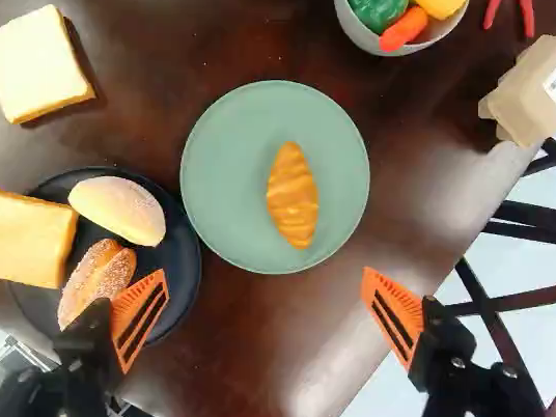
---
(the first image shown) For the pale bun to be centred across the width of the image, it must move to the right.
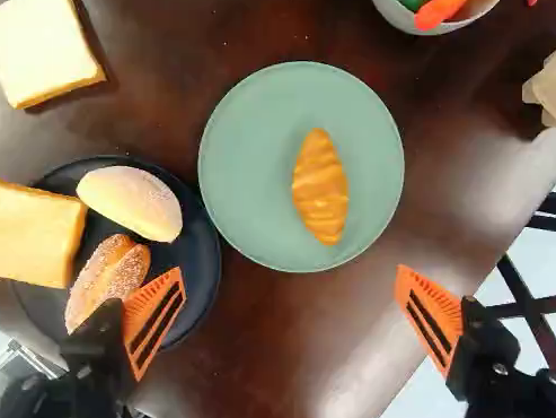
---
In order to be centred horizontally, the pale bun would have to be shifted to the right.
